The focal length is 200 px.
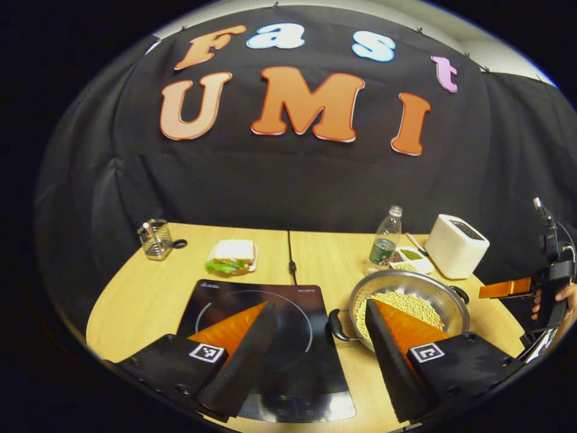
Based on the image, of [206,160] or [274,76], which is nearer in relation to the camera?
[274,76]

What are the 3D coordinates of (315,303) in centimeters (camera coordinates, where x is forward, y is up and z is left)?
(33.7, -19.4, -4.7)

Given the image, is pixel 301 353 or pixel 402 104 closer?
pixel 301 353

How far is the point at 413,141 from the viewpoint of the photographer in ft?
1.817

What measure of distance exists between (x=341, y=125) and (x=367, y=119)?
0.097 meters

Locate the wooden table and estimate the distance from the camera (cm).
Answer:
(317, 252), 57.6 cm

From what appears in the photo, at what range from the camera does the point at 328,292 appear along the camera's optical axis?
1.368 ft

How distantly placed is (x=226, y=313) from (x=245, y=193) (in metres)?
0.508

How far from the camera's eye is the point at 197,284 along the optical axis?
0.363m

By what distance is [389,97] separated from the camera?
1.528 feet

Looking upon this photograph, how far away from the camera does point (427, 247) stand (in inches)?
22.18

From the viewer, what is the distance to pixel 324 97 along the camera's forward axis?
19.39 inches

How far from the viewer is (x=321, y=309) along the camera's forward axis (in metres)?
0.323

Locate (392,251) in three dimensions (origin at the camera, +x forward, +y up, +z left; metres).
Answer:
(0.414, -0.101, -0.256)

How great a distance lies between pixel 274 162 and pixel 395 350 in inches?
25.72

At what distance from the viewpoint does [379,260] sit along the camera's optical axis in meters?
0.429

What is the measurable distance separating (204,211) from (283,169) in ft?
1.289

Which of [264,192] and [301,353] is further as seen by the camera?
[264,192]
